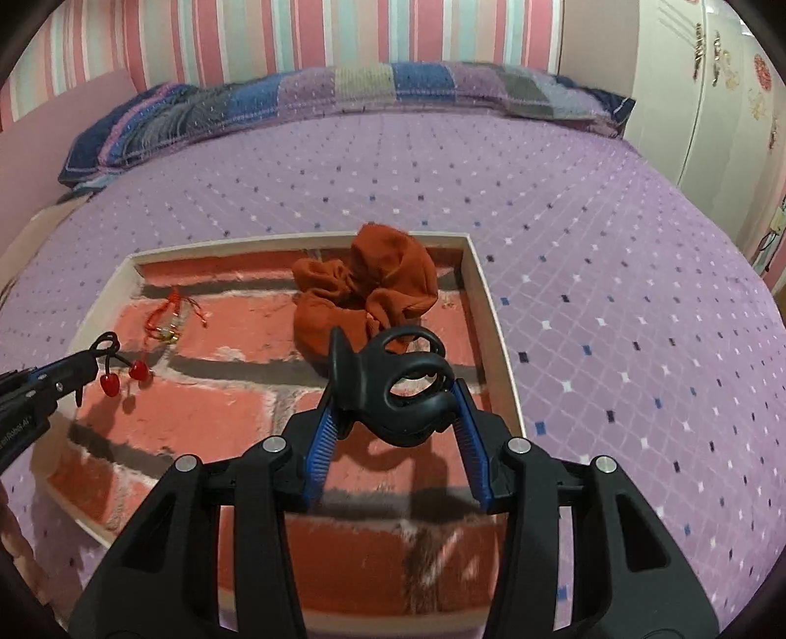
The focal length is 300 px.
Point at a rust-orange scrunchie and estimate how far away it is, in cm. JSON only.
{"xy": [366, 290], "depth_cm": 19.5}
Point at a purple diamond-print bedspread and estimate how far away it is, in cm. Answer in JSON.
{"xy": [614, 295], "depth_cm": 22.1}
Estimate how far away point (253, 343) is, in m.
0.20
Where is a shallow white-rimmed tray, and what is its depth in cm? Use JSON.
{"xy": [484, 305], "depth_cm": 18.4}
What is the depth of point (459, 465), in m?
0.14
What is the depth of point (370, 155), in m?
0.43
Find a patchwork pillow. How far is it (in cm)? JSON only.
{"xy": [344, 94], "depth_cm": 66.4}
